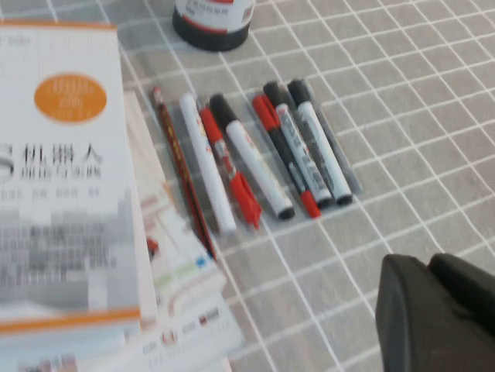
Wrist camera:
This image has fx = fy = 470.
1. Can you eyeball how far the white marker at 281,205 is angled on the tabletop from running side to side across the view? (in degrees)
60
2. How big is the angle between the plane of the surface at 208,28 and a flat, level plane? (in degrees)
84
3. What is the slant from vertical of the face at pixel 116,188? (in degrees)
87
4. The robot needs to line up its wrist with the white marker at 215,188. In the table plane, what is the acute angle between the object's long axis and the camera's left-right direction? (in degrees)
72
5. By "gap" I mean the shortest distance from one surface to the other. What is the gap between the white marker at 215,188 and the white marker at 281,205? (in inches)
0.6
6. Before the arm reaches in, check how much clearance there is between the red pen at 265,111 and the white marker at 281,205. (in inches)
0.6
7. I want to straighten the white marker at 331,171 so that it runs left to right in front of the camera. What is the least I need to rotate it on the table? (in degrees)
73
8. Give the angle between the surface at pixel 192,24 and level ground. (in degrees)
84
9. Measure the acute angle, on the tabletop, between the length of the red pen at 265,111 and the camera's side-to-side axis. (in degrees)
66
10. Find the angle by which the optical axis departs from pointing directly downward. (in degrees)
33
